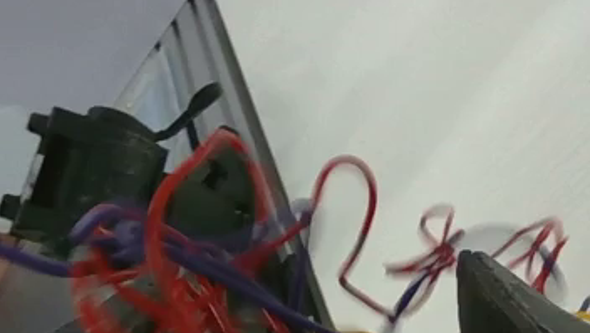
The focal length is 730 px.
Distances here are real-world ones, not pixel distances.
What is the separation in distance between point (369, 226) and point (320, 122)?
0.10 metres

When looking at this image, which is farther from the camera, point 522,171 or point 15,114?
point 15,114

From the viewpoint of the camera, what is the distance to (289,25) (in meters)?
0.55

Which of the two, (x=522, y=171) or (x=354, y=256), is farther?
(x=354, y=256)

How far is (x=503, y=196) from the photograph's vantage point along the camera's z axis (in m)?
0.33

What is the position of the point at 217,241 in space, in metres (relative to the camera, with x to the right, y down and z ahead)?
(-0.048, 0.048, 0.459)

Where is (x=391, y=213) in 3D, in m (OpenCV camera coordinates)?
(0.053, 0.025, 0.389)

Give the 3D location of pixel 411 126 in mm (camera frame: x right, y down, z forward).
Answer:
(65, -22, 400)

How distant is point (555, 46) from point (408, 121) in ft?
0.31

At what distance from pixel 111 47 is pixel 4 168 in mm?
368

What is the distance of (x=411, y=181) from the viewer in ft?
1.26

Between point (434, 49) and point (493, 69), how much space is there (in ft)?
0.16

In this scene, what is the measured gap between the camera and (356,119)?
44.2 cm

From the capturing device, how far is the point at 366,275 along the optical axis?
38.8 cm

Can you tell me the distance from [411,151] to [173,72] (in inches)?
13.56

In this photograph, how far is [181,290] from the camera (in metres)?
0.13

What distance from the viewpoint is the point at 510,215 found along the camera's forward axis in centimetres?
32.7

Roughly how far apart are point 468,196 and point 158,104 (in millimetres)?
393

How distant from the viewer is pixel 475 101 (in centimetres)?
37.0

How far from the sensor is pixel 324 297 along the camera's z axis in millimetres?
408
